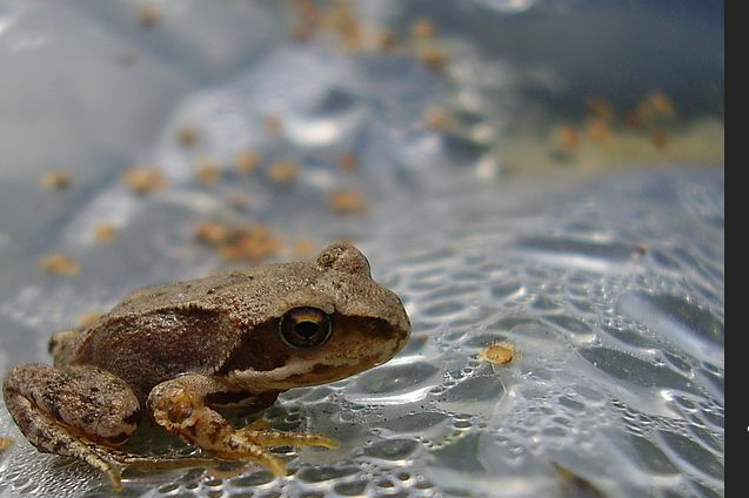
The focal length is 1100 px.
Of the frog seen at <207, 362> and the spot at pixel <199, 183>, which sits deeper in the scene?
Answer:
the spot at pixel <199, 183>
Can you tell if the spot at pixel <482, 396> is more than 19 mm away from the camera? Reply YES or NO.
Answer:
YES
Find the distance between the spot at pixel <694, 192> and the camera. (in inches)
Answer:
The camera is 2.7 in from the spot at pixel <694, 192>.
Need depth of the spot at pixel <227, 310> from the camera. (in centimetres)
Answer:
It's about 4.7 cm away.
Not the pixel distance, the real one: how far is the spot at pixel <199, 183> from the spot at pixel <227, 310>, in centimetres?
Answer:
I get 2.5 cm.
